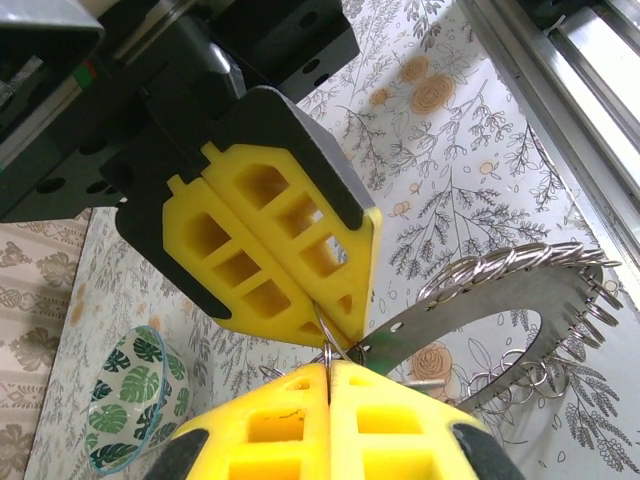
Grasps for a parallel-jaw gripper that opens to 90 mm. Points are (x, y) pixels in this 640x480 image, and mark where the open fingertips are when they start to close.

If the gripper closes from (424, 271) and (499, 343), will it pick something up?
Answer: Yes

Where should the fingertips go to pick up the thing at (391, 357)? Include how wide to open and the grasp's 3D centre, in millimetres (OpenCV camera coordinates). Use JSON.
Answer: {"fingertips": [[434, 258], [500, 346]], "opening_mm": 37, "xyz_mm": [46, 19, 127]}

